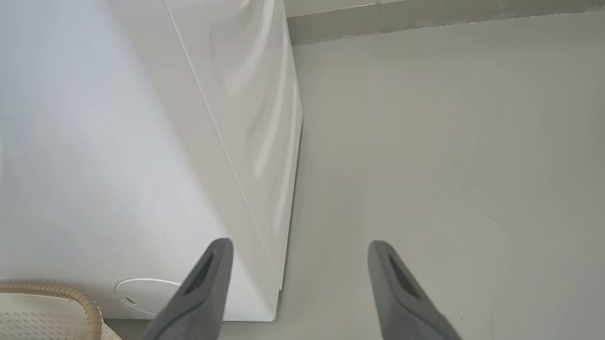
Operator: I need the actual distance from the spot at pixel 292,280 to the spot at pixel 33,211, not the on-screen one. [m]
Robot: The distance is about 0.284 m.
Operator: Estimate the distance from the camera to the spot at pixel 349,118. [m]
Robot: It's 0.658 m away.
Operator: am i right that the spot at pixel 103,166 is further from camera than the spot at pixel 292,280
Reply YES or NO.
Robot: NO
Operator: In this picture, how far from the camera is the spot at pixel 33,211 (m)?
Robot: About 0.250 m from the camera.
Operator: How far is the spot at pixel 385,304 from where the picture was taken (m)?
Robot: Maybe 0.088 m.
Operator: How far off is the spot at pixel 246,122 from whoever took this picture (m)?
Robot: Roughly 0.316 m.
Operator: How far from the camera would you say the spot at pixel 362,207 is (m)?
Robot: Maybe 0.498 m.
